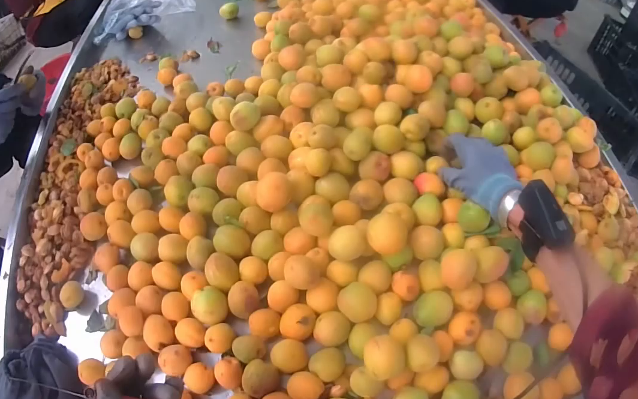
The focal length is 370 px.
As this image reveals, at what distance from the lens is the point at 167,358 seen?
0.361 meters

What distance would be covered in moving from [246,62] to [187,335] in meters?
0.540

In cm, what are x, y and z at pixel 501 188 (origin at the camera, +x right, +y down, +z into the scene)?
(21.1, -1.7, 39.3)

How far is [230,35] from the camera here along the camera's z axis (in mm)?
775

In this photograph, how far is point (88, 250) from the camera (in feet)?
1.558

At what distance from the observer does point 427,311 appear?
39.5 cm

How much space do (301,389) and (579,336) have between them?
28.9 cm

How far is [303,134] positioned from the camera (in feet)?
1.753

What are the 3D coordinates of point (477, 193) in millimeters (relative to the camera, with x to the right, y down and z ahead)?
(189, -11, 414)

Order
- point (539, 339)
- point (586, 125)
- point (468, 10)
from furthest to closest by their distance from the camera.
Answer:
point (468, 10)
point (586, 125)
point (539, 339)

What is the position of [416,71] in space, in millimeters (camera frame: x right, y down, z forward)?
(146, -202, 534)

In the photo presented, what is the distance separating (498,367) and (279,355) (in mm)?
262

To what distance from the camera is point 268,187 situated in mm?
457

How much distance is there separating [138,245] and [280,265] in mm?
198

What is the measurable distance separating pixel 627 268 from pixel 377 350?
388mm

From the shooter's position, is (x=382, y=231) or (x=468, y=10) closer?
(x=382, y=231)

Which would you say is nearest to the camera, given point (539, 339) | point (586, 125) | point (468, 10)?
point (539, 339)

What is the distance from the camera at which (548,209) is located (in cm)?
29.9

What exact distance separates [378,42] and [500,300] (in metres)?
0.446

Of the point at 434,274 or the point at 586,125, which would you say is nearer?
the point at 434,274

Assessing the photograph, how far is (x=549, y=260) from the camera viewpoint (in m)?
0.319

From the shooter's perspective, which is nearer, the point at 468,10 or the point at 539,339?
the point at 539,339

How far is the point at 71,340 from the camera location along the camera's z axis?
0.403m
